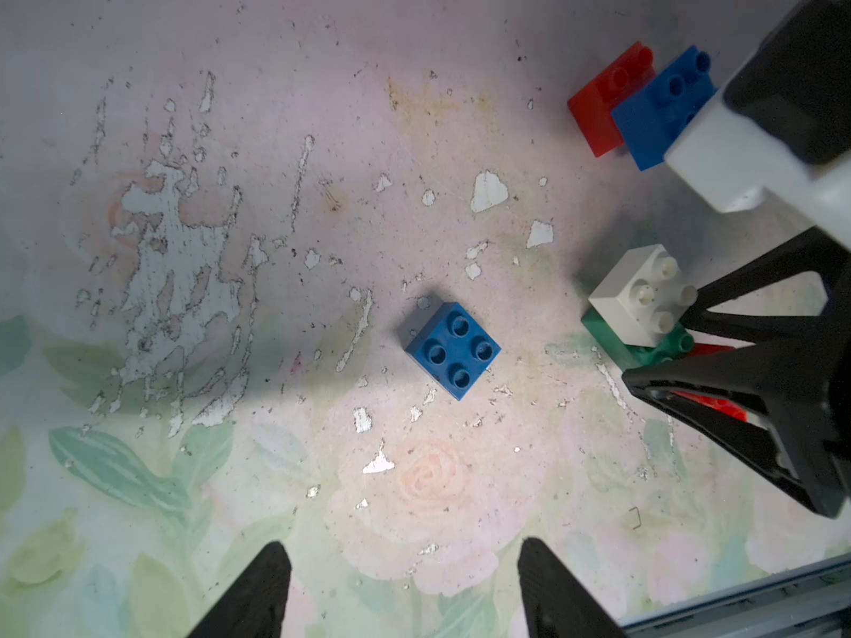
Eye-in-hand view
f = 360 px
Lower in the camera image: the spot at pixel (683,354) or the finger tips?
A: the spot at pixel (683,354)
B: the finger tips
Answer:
B
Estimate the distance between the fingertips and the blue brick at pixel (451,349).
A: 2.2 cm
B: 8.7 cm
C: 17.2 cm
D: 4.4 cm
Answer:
B
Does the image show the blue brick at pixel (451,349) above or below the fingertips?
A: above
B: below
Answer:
A
